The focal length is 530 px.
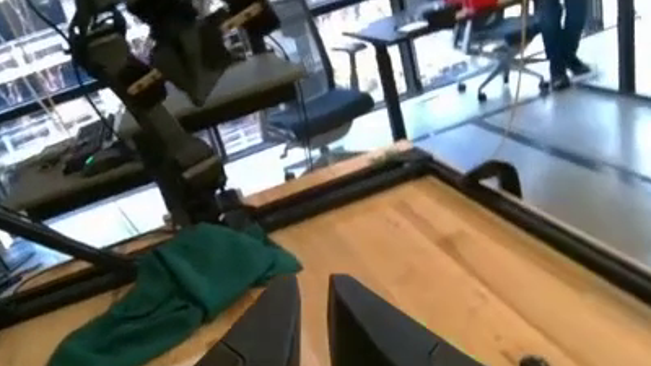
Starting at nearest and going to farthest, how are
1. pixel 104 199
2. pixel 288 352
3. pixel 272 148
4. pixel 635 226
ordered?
pixel 288 352 < pixel 104 199 < pixel 635 226 < pixel 272 148

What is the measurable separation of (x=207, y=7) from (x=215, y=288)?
13.45 inches

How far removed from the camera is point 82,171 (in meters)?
1.18

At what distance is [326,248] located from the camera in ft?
2.45

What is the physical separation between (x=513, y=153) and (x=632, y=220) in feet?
2.90

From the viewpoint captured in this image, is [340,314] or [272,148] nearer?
[340,314]

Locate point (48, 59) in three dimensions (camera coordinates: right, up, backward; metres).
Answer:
(-1.757, 0.786, -3.184)

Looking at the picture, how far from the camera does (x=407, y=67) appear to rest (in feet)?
11.96

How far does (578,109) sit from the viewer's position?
131.62 inches

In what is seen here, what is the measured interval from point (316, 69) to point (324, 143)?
0.54 m

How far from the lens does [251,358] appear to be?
0.07m

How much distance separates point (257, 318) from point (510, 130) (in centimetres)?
343.0

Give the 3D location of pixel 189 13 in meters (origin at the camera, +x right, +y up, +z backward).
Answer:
(-0.140, 0.173, -0.533)

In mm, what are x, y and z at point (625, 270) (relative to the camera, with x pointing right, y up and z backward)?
(291, -87, -545)

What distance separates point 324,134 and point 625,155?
1.45 meters

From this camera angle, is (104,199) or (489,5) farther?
(489,5)

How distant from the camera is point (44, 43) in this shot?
3.15 metres

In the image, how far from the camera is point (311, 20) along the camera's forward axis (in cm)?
317.1

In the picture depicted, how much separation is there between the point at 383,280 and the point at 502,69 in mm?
3389

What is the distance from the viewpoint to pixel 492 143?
126.27 inches

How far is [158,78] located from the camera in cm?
56.8

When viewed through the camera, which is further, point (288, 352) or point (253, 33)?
point (253, 33)

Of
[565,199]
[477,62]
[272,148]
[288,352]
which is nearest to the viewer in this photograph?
[288,352]
